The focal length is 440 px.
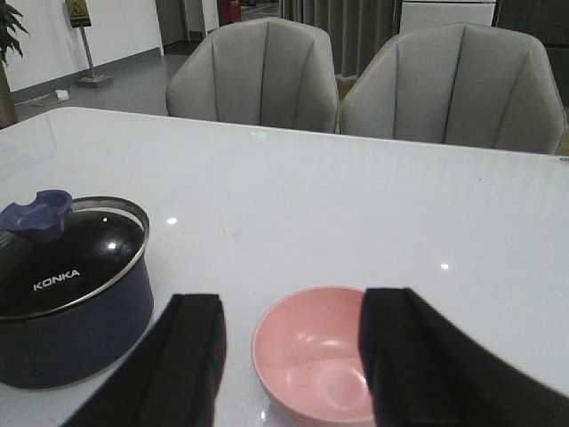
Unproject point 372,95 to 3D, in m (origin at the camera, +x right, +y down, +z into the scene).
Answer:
(0.220, -0.262, 1.070)

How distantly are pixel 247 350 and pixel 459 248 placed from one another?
0.297m

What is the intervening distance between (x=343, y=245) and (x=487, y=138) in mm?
653

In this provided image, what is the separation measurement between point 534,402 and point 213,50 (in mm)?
1258

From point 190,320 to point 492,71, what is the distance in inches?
42.32

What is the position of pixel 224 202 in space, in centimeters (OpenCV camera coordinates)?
(-8.7, -0.1, 66.6)

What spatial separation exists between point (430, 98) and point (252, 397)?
915 millimetres

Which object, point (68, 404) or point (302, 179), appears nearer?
point (68, 404)

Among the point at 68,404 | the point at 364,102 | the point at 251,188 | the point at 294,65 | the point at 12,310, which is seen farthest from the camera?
the point at 294,65

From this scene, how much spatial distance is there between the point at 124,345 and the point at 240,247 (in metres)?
0.197

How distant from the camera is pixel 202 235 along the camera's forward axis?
591mm

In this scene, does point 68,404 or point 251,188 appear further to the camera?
point 251,188

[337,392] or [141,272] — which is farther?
[141,272]

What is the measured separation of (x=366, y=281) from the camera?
0.499 metres

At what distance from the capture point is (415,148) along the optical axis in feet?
2.699

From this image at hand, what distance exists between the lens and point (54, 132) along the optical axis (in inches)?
37.64

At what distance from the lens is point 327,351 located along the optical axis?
390 mm

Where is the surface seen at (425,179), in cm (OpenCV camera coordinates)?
(23.3, -3.9, 71.1)

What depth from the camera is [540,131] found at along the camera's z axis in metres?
0.913

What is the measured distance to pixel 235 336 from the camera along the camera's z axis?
0.432m

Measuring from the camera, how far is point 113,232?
0.423 meters

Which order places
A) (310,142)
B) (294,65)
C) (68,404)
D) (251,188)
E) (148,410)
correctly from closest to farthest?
1. (148,410)
2. (68,404)
3. (251,188)
4. (310,142)
5. (294,65)

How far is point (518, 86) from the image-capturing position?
963 mm
